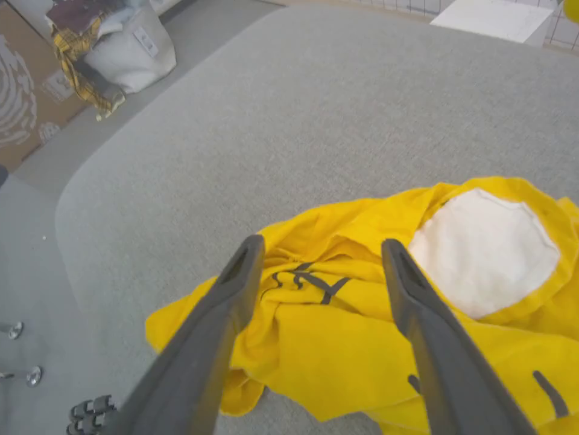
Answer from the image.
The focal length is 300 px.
[request] Find the distance between the spot at 139,340 and the floor located at 15,199. Measure in cm. No need to be exact. Write numbers in words.
[reply] one hundred forty-five centimetres
[request] Distance of the spot at 336,161 relative to the spot at 111,109 in cm? No need to be exact. Write numbers in words.
[reply] one hundred thirty-nine centimetres
[request] How far from the camera would you say the spot at 139,340 is in cm? No need to be exact. Write numbers in words.
[reply] twenty-five centimetres
